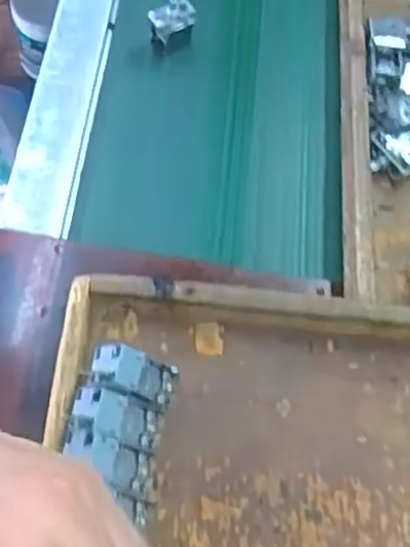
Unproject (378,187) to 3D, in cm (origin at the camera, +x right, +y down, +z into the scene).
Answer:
(13.0, -6.7, 53.9)

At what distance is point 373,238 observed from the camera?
511 millimetres

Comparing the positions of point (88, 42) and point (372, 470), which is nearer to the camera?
point (372, 470)

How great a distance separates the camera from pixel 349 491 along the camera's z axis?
437mm

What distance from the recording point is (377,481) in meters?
0.441

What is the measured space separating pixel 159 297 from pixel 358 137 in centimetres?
20.3

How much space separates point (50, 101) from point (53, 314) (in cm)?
18.3

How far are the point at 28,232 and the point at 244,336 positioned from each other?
0.176 metres

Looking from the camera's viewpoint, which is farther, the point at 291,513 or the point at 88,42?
the point at 88,42

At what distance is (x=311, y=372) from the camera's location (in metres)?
0.460

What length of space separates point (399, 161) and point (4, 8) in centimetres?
81.3

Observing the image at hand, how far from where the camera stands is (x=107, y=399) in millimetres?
398

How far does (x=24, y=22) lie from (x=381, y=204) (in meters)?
0.635

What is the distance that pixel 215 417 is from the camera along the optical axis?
1.471ft

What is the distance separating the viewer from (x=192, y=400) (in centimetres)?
45.0

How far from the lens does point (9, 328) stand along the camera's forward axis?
0.482 metres

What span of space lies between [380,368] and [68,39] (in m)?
0.361

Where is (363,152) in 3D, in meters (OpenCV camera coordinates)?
(0.117, -0.092, 0.530)

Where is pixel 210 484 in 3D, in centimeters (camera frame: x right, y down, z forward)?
(0.1, 12.2, 43.7)

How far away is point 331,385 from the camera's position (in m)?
0.457
